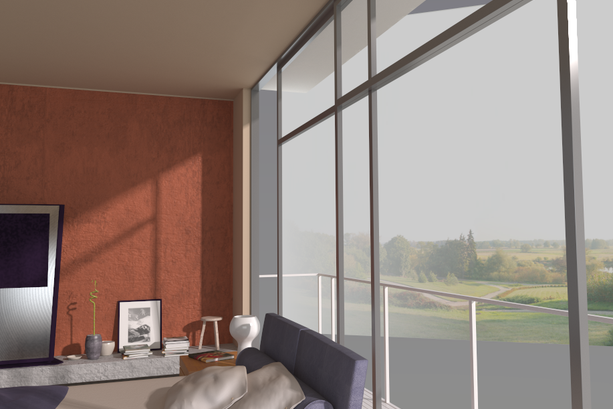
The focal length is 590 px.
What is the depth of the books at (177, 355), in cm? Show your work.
Endpoints: (163, 355), (188, 354)
Actual span ≈ 26.5 cm
Span in the image = sqrt((188 - 163)^2 + (355 - 354)^2) = 25 px
Distance from the camera = focal length * actual span / span in the image = 590 * 26.5 / 25 = 625.4 cm
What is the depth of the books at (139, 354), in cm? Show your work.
Endpoints: (123, 355), (152, 353)
Actual span ≈ 31.0 cm
Span in the image = sqrt((152 - 123)^2 + (355 - 353)^2) = 29 px
Distance from the camera = focal length * actual span / span in the image = 590 * 31.0 / 29 = 630.7 cm
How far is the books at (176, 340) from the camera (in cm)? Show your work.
Endpoints: (162, 340), (188, 341)
Actual span ≈ 28.7 cm
Span in the image = sqrt((188 - 162)^2 + (341 - 340)^2) = 26 px
Distance from the camera = focal length * actual span / span in the image = 590 * 28.7 / 26 = 651.3 cm
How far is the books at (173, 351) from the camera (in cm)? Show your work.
Endpoints: (161, 352), (188, 350)
Actual span ≈ 28.8 cm
Span in the image = sqrt((188 - 161)^2 + (352 - 350)^2) = 27 px
Distance from the camera = focal length * actual span / span in the image = 590 * 28.8 / 27 = 629.3 cm
